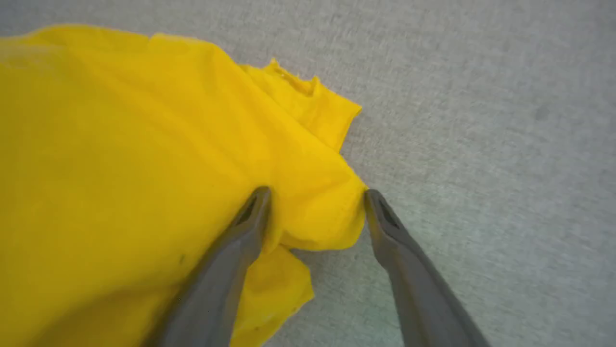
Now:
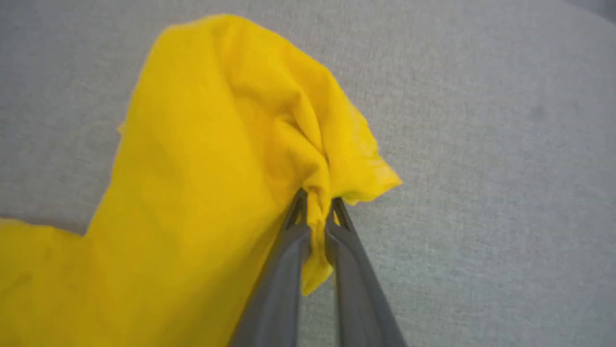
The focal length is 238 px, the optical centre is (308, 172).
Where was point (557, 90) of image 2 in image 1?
out of view
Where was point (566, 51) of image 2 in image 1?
out of view
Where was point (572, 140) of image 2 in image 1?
out of view
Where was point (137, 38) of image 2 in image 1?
[260, 12]
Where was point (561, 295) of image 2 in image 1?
out of view
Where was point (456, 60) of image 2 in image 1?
out of view
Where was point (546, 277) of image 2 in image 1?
out of view
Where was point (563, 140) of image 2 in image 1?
out of view
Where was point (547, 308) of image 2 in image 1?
out of view
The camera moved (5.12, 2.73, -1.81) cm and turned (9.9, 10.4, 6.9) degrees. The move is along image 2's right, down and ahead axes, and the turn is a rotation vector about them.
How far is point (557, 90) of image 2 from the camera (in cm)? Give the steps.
Same point in image 1: out of view, so can't triangulate
Estimated depth ≈ 16.9 cm
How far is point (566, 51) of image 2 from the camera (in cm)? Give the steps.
Same point in image 1: out of view, so can't triangulate
Estimated depth ≈ 18.4 cm
